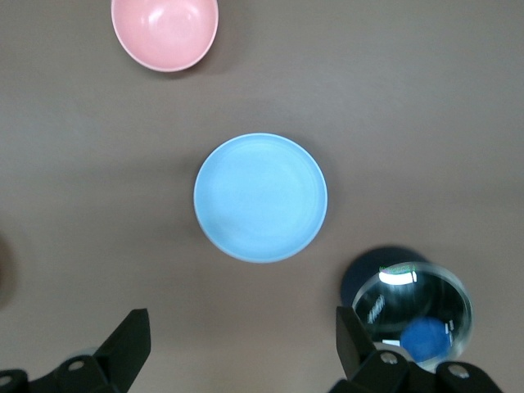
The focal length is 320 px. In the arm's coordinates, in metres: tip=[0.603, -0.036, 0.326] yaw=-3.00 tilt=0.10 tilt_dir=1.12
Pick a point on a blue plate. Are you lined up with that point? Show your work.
Blue plate: pixel (260, 191)
Where the gripper would land: (267, 193)
Error right in the picture ~ -0.011 m
Error up in the picture ~ 0.002 m
Picture right, in the arm's axes = (cos(yaw), sin(yaw)) = (cos(-3.00), sin(-3.00)) = (-0.990, -0.141)
Picture up, in the arm's axes = (-sin(yaw), cos(yaw)) = (0.141, -0.990)
Move = error right * picture right + error up * picture up = -0.011 * (-0.990, -0.141) + 0.002 * (0.141, -0.990) = (0.011, 0.000) m
New position = tip + move = (0.603, -0.036) + (0.011, 0.000) = (0.614, -0.036) m
Length of the move = sqrt(0.011**2 + 0.000**2) = 0.011 m
Lined up (within 0.02 m)? 0.011 < 0.02, so yes
